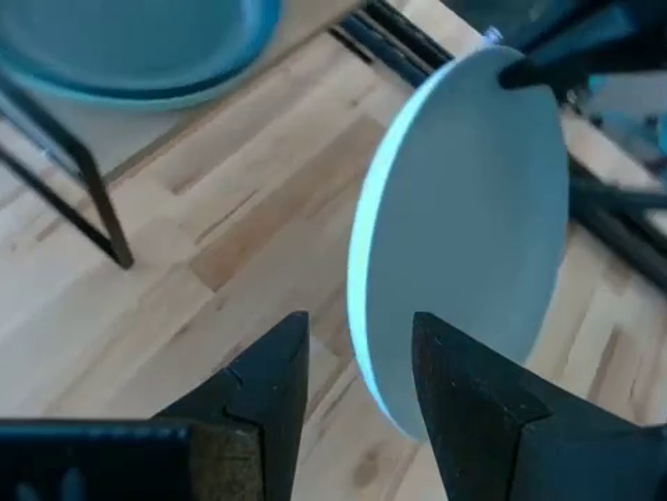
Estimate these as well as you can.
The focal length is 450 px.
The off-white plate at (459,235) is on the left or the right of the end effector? right
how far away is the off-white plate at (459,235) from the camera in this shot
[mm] 248
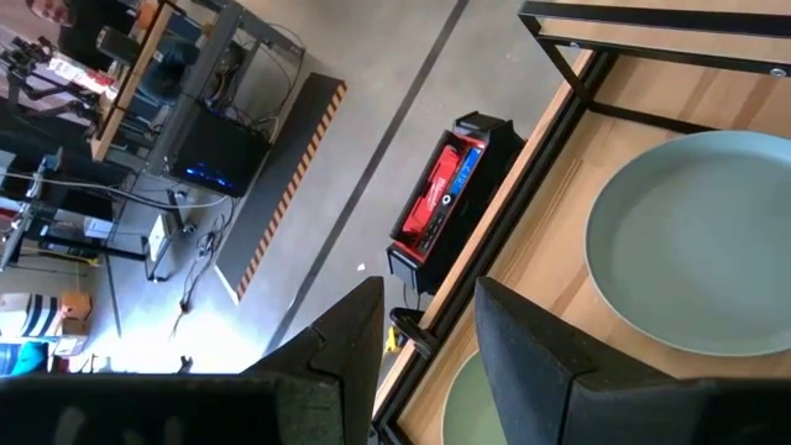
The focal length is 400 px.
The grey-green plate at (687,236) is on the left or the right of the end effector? right
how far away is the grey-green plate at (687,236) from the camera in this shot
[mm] 352
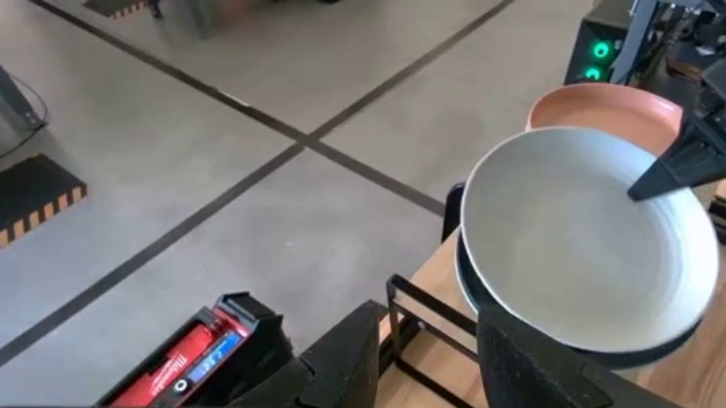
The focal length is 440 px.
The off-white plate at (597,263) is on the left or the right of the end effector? right
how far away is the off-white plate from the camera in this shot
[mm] 367
